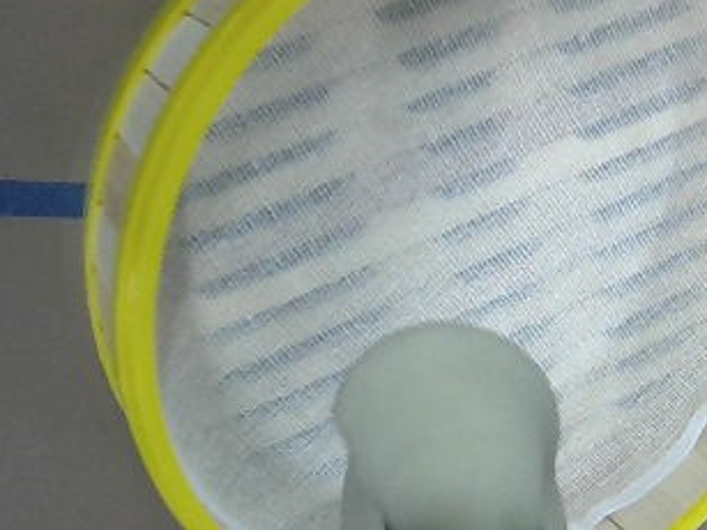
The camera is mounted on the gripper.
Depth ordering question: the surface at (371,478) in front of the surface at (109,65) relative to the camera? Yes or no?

Yes.

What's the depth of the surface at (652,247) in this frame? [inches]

13.1 in.

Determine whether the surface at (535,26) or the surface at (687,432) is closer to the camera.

The surface at (535,26).

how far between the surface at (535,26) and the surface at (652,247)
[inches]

3.4 in.

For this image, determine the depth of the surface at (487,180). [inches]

12.1 in.

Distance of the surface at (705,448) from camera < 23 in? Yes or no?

Yes.

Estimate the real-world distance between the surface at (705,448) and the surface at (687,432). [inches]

0.3 in.

